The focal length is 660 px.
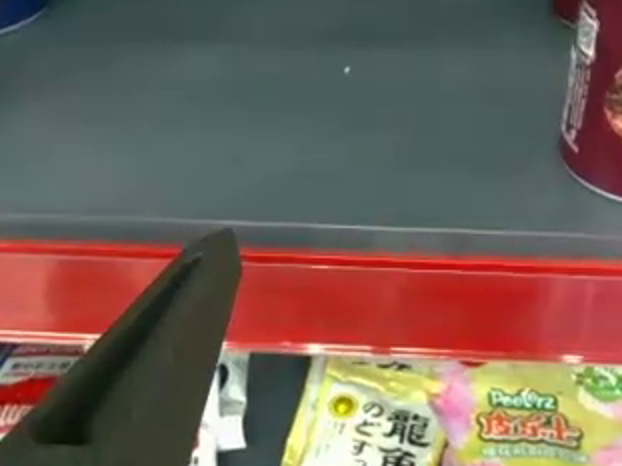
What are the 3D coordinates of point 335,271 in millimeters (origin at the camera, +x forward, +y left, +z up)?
(239, -9, -14)

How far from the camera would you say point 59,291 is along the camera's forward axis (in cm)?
26.6

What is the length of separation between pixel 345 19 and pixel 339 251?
6.96 inches

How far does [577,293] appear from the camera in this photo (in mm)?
221

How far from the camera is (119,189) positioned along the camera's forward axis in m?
0.28

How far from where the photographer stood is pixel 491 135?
0.27 metres

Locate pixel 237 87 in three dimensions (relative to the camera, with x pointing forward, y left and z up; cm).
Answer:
(32.5, 3.3, 6.8)

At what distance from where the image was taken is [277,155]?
0.28m

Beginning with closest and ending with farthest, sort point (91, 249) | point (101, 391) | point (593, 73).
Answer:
point (101, 391), point (593, 73), point (91, 249)

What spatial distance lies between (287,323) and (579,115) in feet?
0.43

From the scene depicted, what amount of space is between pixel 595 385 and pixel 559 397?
2.8cm

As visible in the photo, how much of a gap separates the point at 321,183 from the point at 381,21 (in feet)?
0.47

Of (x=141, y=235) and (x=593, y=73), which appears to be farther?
(x=141, y=235)

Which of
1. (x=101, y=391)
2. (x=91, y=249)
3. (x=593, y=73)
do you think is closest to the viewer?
(x=101, y=391)

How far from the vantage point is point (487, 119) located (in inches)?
11.05

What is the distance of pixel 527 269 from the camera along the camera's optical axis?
222 mm

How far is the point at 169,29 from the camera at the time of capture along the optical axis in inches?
14.90

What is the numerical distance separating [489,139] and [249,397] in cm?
47.8

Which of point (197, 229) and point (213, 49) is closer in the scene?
point (197, 229)

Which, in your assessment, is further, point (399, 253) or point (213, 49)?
point (213, 49)

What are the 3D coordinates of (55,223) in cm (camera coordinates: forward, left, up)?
(26.8, 9.4, 0.3)

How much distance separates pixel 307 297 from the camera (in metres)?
0.24

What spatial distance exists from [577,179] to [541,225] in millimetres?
32
